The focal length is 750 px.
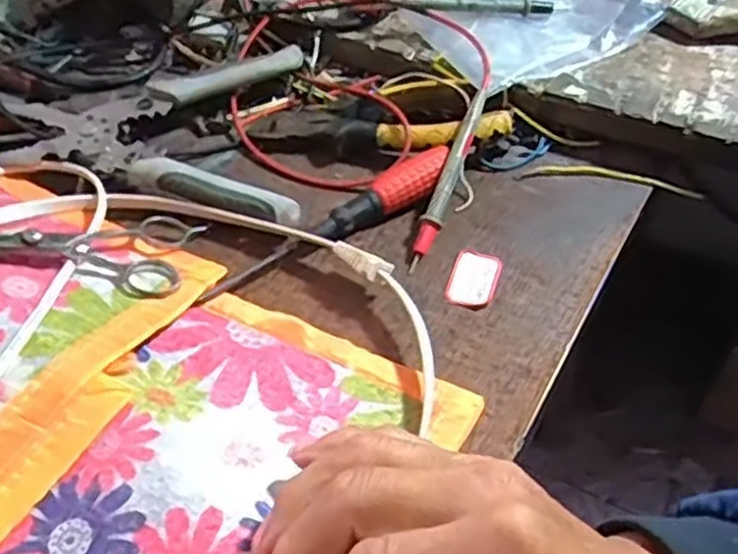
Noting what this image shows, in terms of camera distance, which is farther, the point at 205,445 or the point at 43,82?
the point at 43,82

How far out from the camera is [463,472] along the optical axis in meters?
0.255

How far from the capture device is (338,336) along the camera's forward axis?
37.4cm

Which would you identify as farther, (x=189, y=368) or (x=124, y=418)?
(x=189, y=368)

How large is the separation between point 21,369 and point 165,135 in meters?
0.200

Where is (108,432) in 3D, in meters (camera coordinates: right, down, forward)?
(-0.107, 0.064, 0.318)

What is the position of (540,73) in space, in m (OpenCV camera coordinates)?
(0.108, -0.128, 0.467)

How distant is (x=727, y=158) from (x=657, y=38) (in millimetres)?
114

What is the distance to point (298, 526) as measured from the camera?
0.258 meters

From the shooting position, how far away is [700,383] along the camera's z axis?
1.296m

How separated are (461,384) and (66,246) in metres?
0.208

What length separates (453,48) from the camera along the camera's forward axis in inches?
19.22

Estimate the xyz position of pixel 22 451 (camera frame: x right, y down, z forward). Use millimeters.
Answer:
(-139, 70, 313)

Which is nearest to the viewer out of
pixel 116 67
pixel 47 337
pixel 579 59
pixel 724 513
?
pixel 724 513

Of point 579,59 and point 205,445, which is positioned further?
point 579,59

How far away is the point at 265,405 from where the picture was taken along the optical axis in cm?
34.6

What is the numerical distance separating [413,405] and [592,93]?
0.233 meters

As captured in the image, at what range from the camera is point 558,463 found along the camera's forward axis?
3.851 ft

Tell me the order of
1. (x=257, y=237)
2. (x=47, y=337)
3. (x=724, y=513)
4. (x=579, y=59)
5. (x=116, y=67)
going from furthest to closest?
1. (x=116, y=67)
2. (x=579, y=59)
3. (x=257, y=237)
4. (x=47, y=337)
5. (x=724, y=513)

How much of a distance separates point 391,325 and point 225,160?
0.541 ft

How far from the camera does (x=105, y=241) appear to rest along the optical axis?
0.403m

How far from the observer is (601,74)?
0.469 metres

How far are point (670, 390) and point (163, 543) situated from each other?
1172 millimetres
